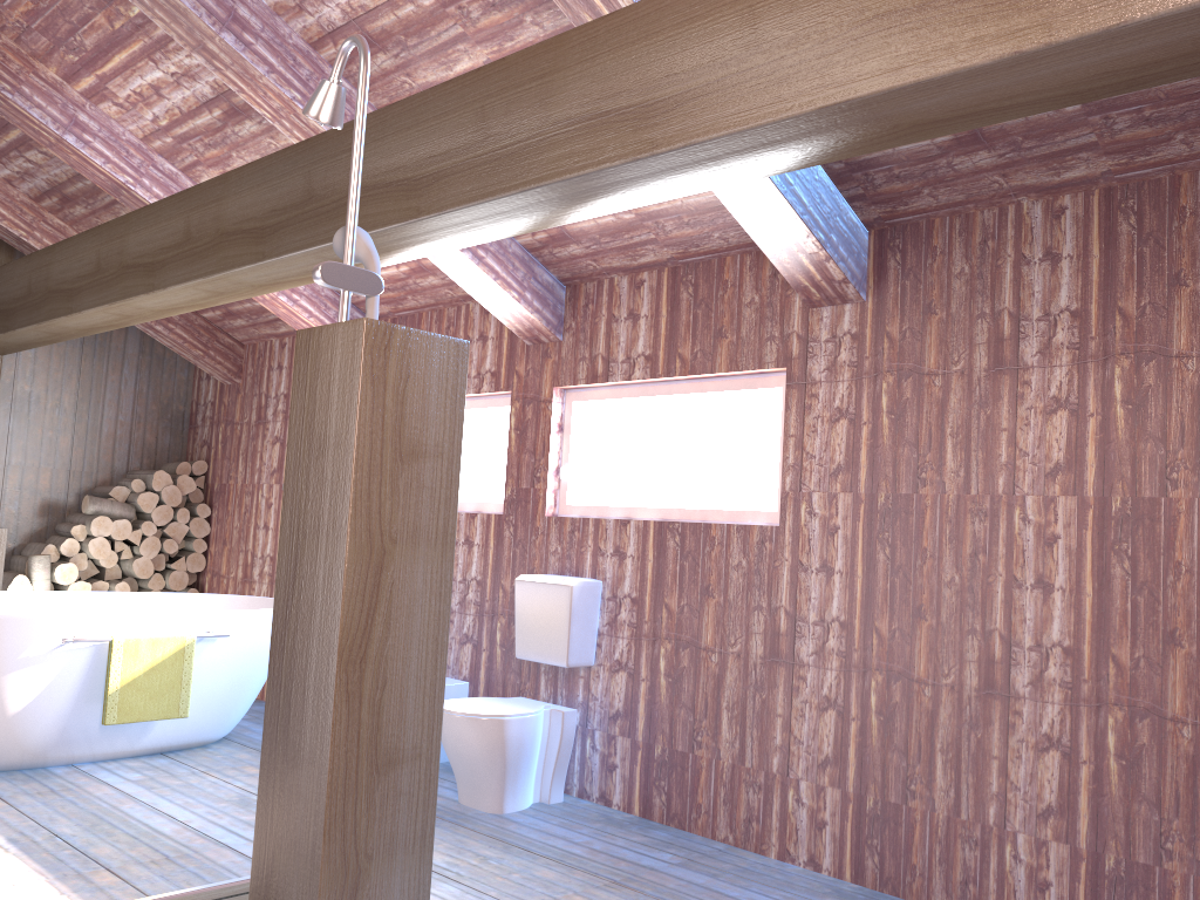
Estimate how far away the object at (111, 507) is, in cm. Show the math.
Edge pixels: (81, 502), (135, 513)
Physical size ≈ 34.8 cm
Size in pixels = sqrt((135 - 81)^2 + (513 - 502)^2) = 55 px
Focal length ≈ 1040 px
Distance = focal length * physical size / size in pixels = 1040 * 34.8 / 55 = 658.0 cm
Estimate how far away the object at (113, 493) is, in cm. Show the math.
Edge pixels: (92, 489), (127, 499)
Physical size ≈ 23.8 cm
Size in pixels = sqrt((127 - 92)^2 + (499 - 489)^2) = 36 px
Distance = focal length * physical size / size in pixels = 1040 * 23.8 / 36 = 687.6 cm
